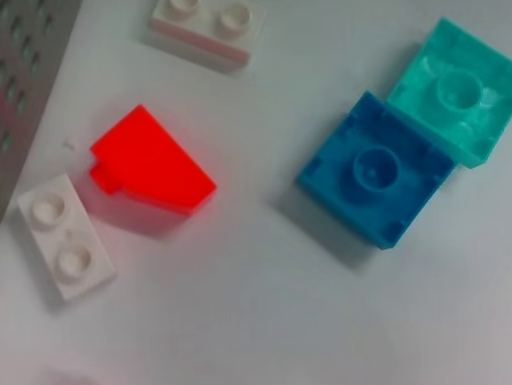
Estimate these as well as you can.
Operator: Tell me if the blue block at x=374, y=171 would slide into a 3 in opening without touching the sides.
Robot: yes
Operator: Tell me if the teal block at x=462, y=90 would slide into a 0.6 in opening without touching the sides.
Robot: no
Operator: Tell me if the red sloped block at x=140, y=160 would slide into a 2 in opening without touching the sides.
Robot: yes
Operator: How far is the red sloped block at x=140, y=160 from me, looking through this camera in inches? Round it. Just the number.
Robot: 7
